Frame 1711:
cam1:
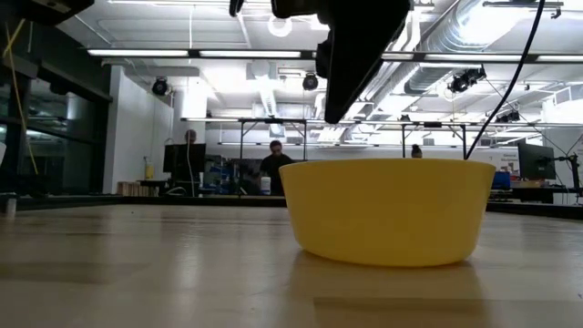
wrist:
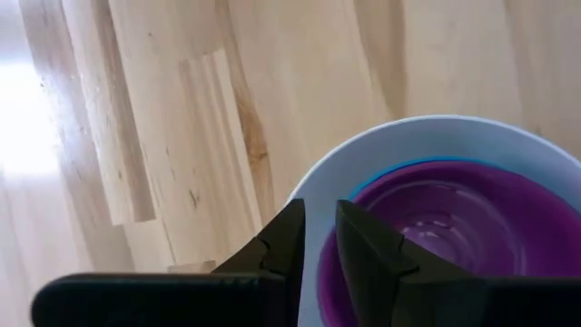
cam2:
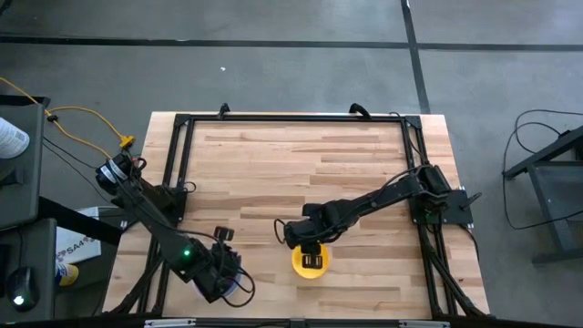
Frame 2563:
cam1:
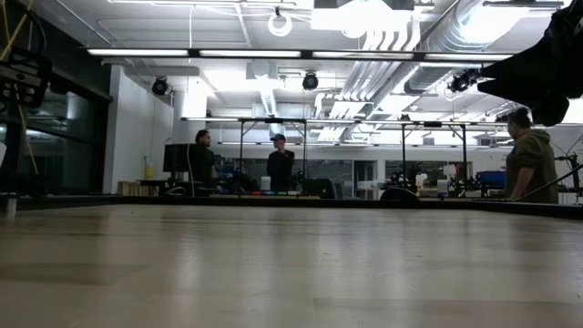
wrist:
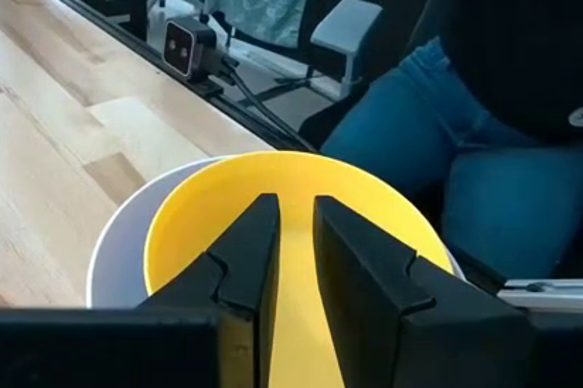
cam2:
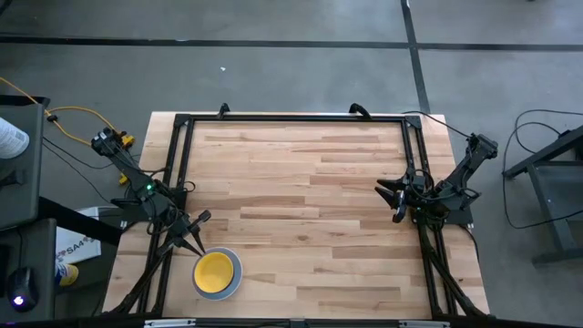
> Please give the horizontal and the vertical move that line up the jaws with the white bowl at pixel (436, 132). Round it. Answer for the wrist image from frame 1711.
6 centimeters to the right and 2 centimeters up.
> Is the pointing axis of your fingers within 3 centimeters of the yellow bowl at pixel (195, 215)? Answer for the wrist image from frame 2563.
No.
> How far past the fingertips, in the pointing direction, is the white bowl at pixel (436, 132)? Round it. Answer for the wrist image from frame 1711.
Close to 4 centimeters.
